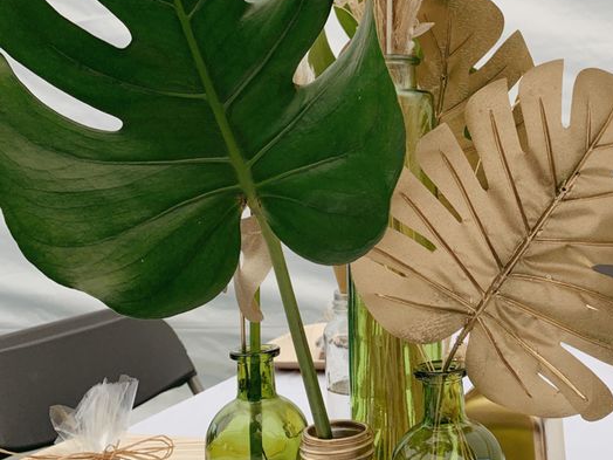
| the green glass bottle vase near column 383, row 350 depth (from camera) (cm) | 96.8 |
| the gold painted monstera leaf near column 532, row 240 camera distance (cm) | 90.6 |
| point column 158, row 187 z-depth (cm) | 84.6 |
| distance from the gold painted monstera leaf near column 532, row 240 to the green glass bottle vase near column 383, row 350 (cm) | 14.7 |
| point column 548, row 370 depth estimate (cm) | 91.0 |
| point column 117, row 221 camera depth (cm) | 83.4 |
| point column 548, row 370 → point column 163, row 38 length (cm) | 33.9 |
| distance camera to point column 163, row 38 (cm) | 82.2 |
